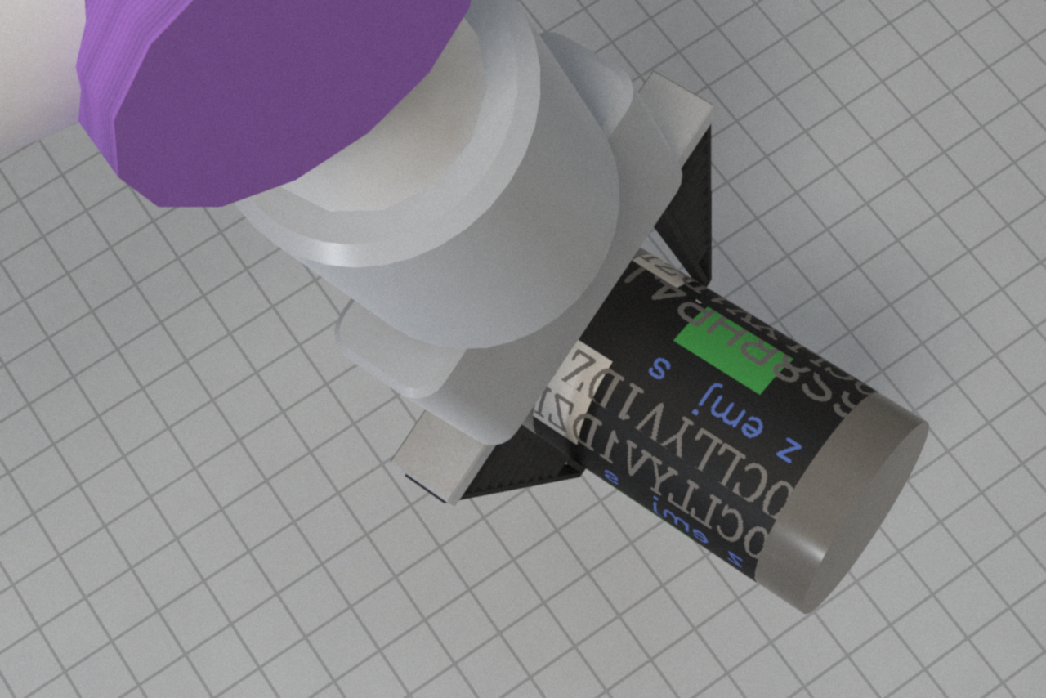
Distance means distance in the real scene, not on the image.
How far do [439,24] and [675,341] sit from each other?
0.25m

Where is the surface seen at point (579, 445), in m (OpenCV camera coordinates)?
(0.015, 0.026, 0.496)

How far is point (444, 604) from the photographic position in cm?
67.5

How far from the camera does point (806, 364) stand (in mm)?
482

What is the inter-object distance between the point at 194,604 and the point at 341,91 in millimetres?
466

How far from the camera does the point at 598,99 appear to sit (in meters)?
0.36

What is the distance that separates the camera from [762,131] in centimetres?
74.2

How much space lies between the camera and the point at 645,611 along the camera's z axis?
26.46 inches

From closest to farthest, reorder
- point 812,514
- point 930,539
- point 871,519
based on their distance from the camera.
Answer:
point 812,514 < point 871,519 < point 930,539

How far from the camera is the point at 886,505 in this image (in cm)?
50.4

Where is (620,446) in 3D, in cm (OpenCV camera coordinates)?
(2.6, 2.6, 48.6)

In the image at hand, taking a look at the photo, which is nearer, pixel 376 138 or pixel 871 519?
pixel 376 138

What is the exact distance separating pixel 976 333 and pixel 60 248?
362 mm

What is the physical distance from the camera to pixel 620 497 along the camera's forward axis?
2.257 ft

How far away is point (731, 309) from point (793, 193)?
0.25 metres

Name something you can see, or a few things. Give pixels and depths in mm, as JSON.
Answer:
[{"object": "bottle", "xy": [730, 431], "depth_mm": 471}]

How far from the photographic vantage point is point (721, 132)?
2.436ft

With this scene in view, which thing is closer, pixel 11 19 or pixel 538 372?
pixel 11 19
